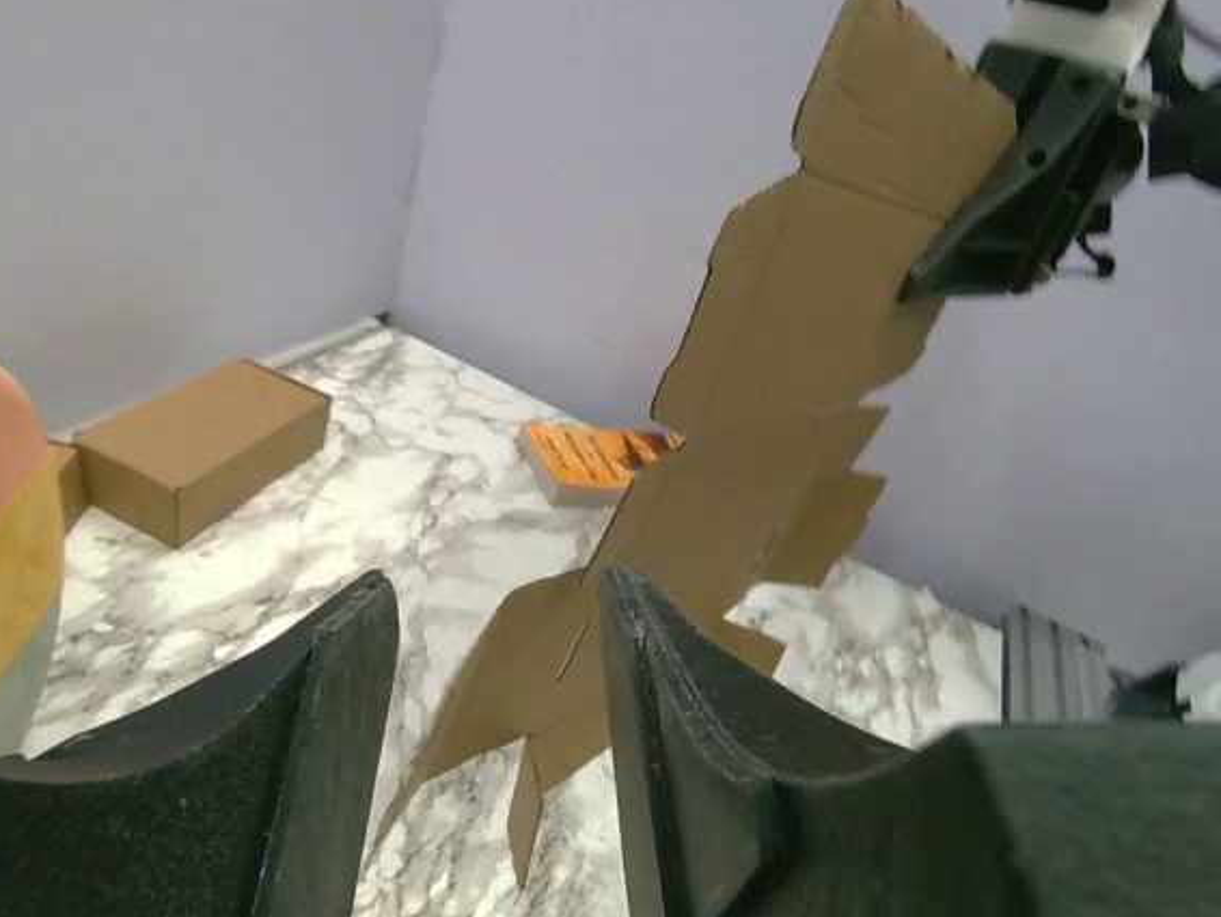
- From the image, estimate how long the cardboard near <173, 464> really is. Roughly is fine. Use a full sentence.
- Measured end to end, the cardboard near <173, 464> is approximately 0.19 metres.
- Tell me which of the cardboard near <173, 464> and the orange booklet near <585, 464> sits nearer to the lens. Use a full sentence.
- Of the orange booklet near <585, 464> and the cardboard near <173, 464>, the one nearer the lens is the cardboard.
